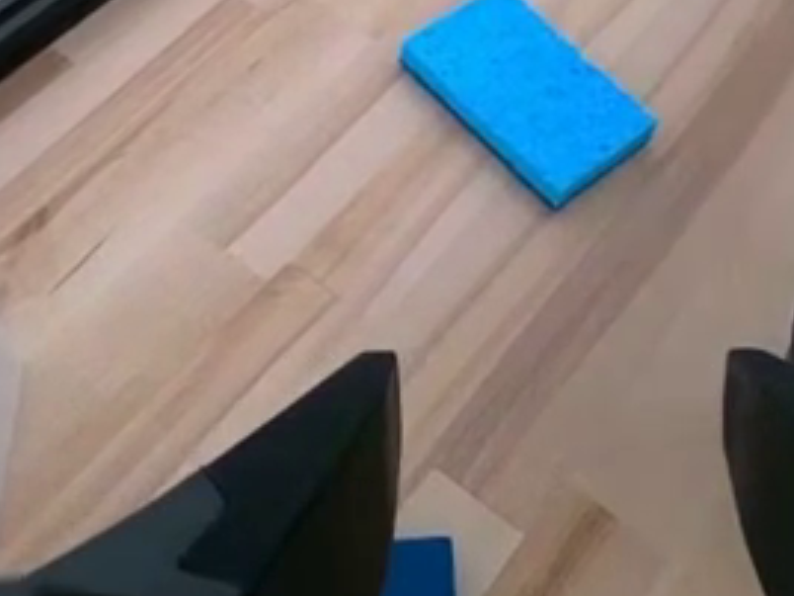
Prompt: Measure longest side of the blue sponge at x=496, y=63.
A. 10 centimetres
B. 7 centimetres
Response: A

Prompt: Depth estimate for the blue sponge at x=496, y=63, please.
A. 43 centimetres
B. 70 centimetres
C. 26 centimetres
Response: A

